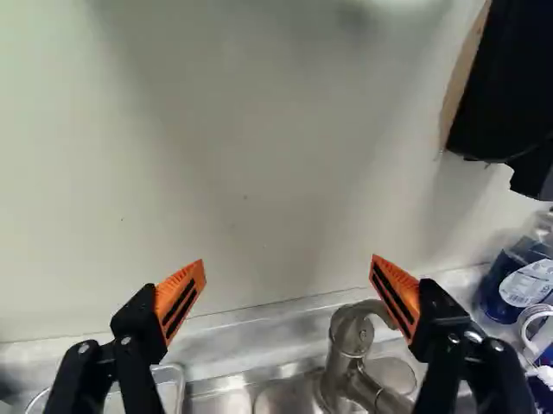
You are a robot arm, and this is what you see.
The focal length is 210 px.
Q1. what is distance between the wall seen at (251, 156) and the surface at (226, 21)
A1. Best guess: 10.6cm.

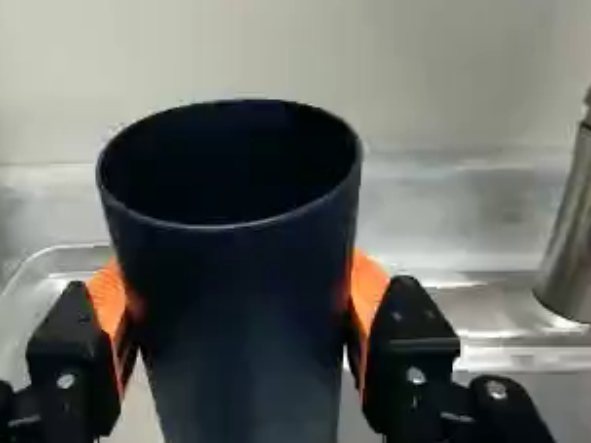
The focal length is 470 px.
Q2. what is distance between the surface at (244, 149) and the surface at (418, 92)
A2. Best guess: 28.8cm.

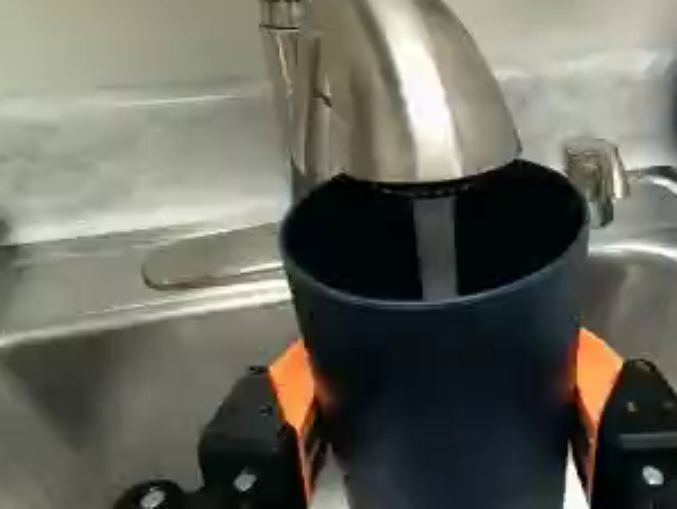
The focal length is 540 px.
Q3. what is distance between the surface at (307, 119) and the surface at (191, 353)
A3. Best guess: 18.4cm.

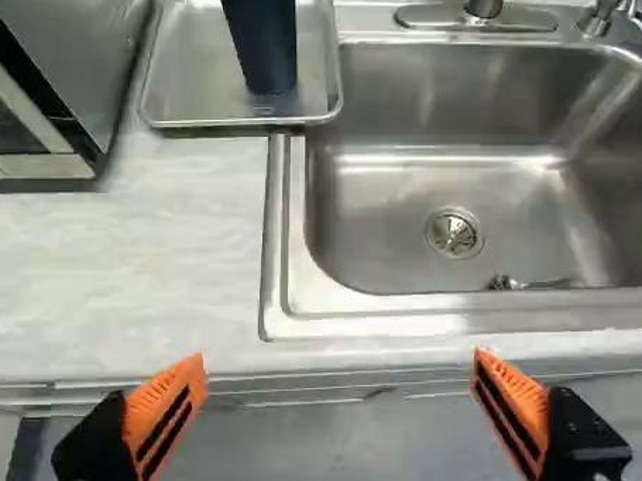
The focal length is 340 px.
Q4. what is distance between the rectangular stainless-steel sink seen at (384, 140) and the black-and-silver boxy microwave seen at (81, 14)
A4. Best guess: 46.6cm.

